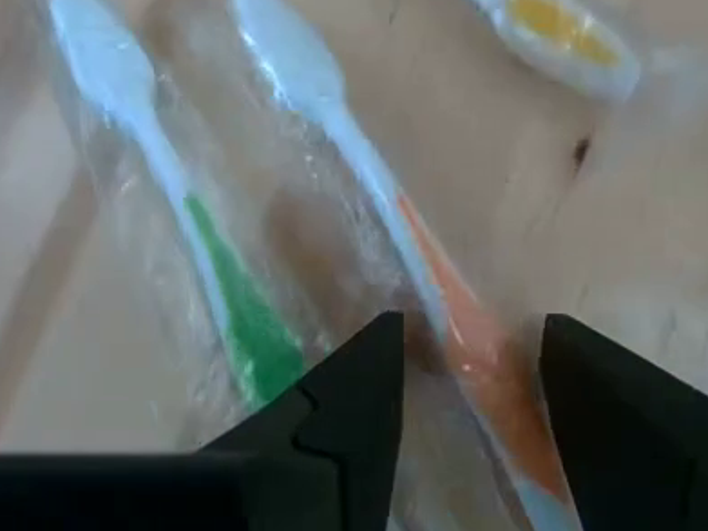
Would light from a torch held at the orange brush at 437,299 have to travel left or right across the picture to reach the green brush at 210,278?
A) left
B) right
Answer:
A
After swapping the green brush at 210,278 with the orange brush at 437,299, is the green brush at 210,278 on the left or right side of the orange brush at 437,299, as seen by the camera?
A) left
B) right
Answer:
B
